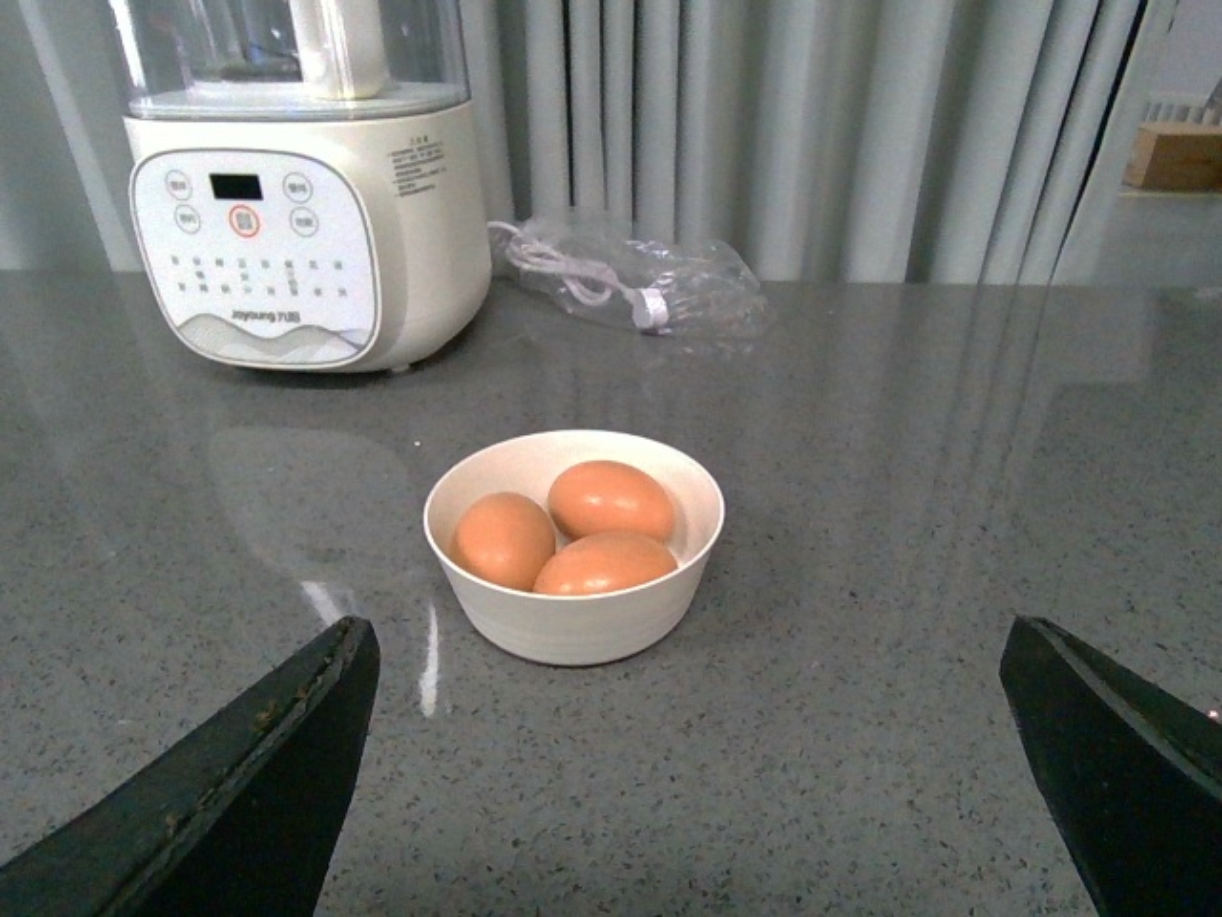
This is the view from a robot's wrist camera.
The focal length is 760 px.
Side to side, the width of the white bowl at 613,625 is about 0.108 m.
